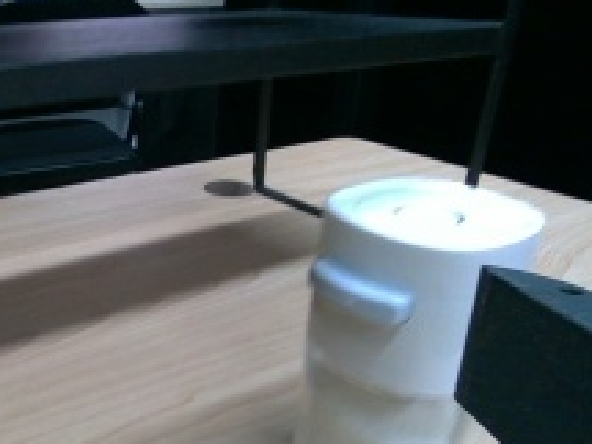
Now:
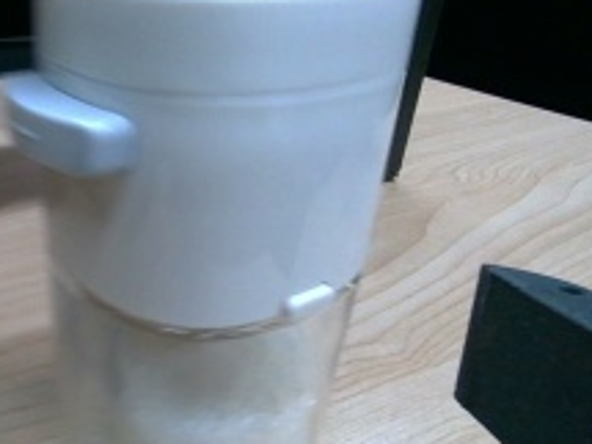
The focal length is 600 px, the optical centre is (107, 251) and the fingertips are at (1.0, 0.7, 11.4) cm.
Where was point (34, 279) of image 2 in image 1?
[213, 359]
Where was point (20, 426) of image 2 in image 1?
out of view
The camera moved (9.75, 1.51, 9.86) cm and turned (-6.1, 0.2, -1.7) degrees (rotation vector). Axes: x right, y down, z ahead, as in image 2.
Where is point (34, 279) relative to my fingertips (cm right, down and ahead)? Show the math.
In image 1: (213, 359)
Lens distortion: small
Corrected for the turn = (213, 359) rotated by (6.1, -0.2, 1.7) degrees = (207, 297)
Parallax in x = 207 - 34 = 173 px
Pixels from centre = 207 - 107 = 100 px
Depth = (focal length * move right - pixels from centre * move ahead) / parallax = (600 * 9.75 - 100 * 9.86) / 173 = (5850 - 986) / 173 = 4864 / 173 = 28.1 cm
Right of the camera = (x - centre x) * depth / focal length = (34 - 107) * 28.1 / 600 = -3.4 cm
Down from the camera = (y - centre y) * depth / focal length = (279 - 251) * 28.1 / 600 = 1.3 cm
Offset = (right, down, depth) - fingertips = (-3.4, 1.3, 28.1) - (1.0, 0.7, 11.4) = (-4.4, 0.6, 16.7) cm
Between the fingers? no
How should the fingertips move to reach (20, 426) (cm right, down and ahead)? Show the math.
In image 1: out of view, so can't triangulate
Estimated depth ~ 20.6 cm
Right of the camera = (x - centre x) * depth / focal length = (20 - 107) * 20.6 / 600 = -3.0 cm
Down from the camera = (y - centre y) * depth / focal length = (426 - 251) * 20.6 / 600 = 6.0 cm
Offset = (right, down, depth) - fingertips = (-3.0, 6.0, 20.6) - (1.0, 0.7, 11.4) = (-4.0, 5.3, 9.2) cm
Between the fingers? no
